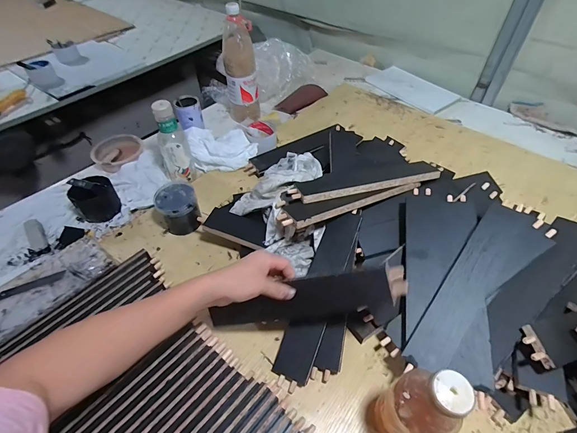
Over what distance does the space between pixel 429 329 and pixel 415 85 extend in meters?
0.935

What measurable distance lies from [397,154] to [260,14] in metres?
1.183

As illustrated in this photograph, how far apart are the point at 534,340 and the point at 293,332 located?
0.332m

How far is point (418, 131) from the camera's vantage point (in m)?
0.917

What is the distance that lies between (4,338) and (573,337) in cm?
80.1

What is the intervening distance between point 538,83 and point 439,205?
2.362 feet

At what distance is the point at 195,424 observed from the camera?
0.408 metres

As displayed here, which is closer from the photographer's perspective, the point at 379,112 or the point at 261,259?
the point at 261,259

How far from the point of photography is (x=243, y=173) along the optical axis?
804mm

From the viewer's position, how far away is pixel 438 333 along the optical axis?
44.6cm

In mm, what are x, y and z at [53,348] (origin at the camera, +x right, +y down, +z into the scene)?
(-236, 132, 322)

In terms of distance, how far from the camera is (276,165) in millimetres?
717

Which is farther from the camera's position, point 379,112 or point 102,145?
point 379,112

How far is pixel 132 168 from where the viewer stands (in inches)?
32.31

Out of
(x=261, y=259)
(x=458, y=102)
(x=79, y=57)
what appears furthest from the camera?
(x=79, y=57)

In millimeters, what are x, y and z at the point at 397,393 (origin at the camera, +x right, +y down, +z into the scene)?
(121, 197, 358)

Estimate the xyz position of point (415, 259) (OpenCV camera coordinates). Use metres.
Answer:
(0.203, 0.069, 0.514)

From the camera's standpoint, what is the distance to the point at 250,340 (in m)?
0.527

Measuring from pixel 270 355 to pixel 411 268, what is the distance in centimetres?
26.5

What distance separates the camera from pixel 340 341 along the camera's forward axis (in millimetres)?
499

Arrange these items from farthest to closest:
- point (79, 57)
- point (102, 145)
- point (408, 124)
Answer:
point (79, 57)
point (408, 124)
point (102, 145)

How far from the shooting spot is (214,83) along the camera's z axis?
3.472 feet

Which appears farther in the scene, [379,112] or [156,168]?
[379,112]
